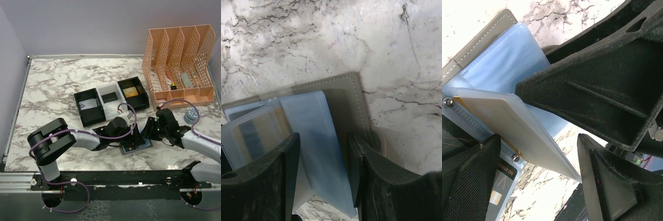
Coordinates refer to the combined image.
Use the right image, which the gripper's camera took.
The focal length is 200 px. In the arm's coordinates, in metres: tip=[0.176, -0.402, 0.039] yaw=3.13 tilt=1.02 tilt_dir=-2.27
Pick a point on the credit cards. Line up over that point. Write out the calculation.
Credit cards: at (503, 119)
Where the gripper would land: (514, 131)
Gap right in the image ~ -0.036 m
Gap up in the image ~ 0.021 m
Image right, in the arm's axes = (cos(yaw), sin(yaw)) = (cos(3.13), sin(3.13)) = (-1.000, 0.012)
Image up, in the arm's axes = (-sin(yaw), cos(yaw)) = (-0.012, -1.000)
Move = gap right * image right + gap up * image up = -0.036 * (-1.000, 0.012) + 0.021 * (-0.012, -1.000) = (0.036, -0.021) m
Goal = tip + move = (0.176, -0.402) + (0.036, -0.021) = (0.212, -0.423) m
Distance to move = sqrt(0.036**2 + (-0.021)**2) = 0.042 m
Lined up before the move (within 0.02 m)? 0.042 >= 0.02, so no
